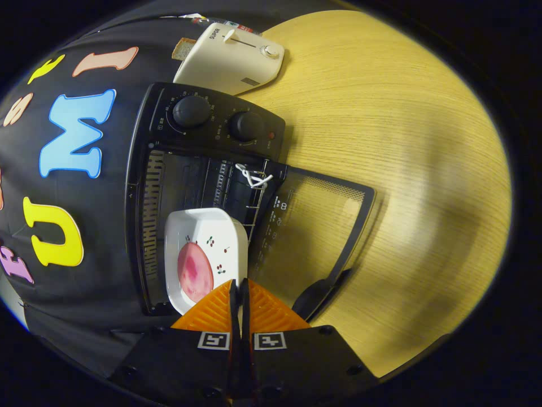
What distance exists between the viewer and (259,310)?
9.5 cm

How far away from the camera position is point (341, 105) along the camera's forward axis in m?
0.181

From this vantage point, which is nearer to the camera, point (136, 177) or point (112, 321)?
point (136, 177)

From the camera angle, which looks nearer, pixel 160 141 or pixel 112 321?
pixel 160 141

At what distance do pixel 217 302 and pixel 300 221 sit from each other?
143mm

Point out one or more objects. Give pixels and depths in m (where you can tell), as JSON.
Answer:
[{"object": "white dish", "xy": [208, 249], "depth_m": 0.175}, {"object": "open toaster oven", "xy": [205, 186]}, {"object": "table", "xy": [414, 169]}]

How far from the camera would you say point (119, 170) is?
1.461 ft

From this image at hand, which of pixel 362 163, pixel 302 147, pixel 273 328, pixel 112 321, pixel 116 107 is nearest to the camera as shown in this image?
pixel 273 328

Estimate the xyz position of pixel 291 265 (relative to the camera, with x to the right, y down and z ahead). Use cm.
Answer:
(2.8, 8.9, 21.9)

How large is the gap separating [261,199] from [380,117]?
17.2 cm

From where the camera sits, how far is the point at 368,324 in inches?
5.38

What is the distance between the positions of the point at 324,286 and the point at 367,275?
5.2cm

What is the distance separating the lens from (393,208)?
0.146 meters

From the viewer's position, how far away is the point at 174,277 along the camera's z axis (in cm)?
19.8

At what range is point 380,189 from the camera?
0.514ft

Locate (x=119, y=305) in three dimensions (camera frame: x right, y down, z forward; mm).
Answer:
(-641, 517, 479)

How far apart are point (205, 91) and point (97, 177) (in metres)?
0.559

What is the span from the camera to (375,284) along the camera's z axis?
14.7 centimetres
